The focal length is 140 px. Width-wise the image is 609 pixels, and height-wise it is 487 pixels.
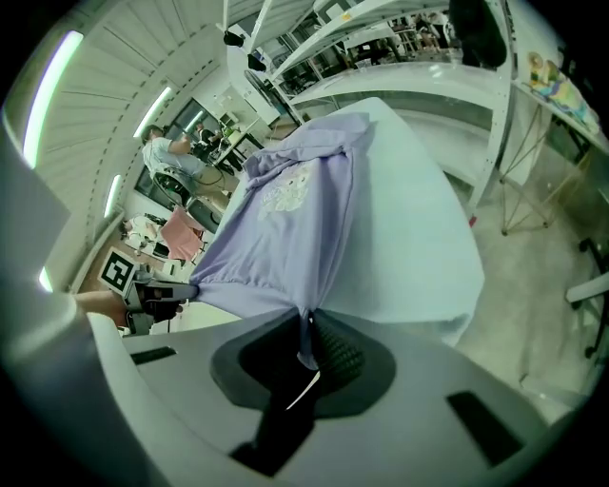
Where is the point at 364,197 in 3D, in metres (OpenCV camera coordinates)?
(0.088, -0.064, 0.200)

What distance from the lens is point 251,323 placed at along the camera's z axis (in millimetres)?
76

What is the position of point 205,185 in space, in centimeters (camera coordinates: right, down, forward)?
(-88.8, -47.8, 107.4)

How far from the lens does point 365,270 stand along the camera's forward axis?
157 mm

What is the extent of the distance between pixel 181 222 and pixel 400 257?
7.661ft

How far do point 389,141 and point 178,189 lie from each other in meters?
1.555

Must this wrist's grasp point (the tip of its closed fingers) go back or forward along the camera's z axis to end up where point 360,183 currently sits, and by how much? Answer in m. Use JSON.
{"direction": "forward", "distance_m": 0.111}

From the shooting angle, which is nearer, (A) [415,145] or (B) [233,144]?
(A) [415,145]

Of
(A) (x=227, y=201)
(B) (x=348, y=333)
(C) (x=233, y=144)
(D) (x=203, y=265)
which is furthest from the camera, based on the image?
(A) (x=227, y=201)

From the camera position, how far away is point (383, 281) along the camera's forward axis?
0.141 metres

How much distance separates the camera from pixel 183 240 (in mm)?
1668

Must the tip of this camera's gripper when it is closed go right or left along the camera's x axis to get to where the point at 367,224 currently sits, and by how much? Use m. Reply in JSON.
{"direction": "right", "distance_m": 0.089}

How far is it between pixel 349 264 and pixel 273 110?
16.290ft

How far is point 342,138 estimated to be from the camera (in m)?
0.228

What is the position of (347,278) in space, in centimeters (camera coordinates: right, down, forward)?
(5.0, 4.6, 16.6)

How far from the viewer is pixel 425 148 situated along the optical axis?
0.168 m

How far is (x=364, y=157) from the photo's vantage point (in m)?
0.235

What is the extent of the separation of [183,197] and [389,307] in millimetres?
1619

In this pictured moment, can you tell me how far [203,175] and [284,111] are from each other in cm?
396.4

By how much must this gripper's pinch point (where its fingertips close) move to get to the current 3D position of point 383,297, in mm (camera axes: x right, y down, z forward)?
(89, 7, 27)

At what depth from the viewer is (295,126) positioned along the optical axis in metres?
2.388

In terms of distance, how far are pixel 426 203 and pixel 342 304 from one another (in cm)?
16.1

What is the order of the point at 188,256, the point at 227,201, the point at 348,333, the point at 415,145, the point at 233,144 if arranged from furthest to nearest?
the point at 188,256
the point at 227,201
the point at 233,144
the point at 415,145
the point at 348,333

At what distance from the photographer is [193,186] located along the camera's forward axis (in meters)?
0.993

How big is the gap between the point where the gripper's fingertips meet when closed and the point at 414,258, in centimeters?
12.9

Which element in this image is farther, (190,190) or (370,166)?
(190,190)

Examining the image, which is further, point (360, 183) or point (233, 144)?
point (233, 144)
